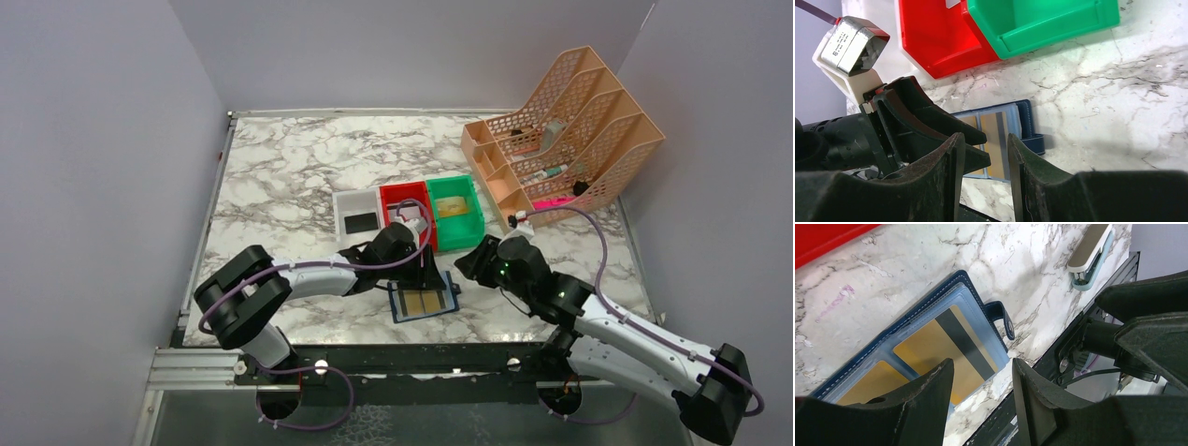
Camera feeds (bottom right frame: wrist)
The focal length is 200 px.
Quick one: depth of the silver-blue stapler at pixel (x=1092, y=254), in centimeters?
The depth is 27.4 centimeters.
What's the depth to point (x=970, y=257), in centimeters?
Somewhere near 17.0 centimeters.
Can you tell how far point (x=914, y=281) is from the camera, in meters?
About 0.142 meters.
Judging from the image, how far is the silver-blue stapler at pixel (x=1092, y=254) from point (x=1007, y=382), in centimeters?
Close to 20.9 centimeters.
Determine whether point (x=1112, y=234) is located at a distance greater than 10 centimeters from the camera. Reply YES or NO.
YES.
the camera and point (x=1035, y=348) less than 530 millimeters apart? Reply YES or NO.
YES.
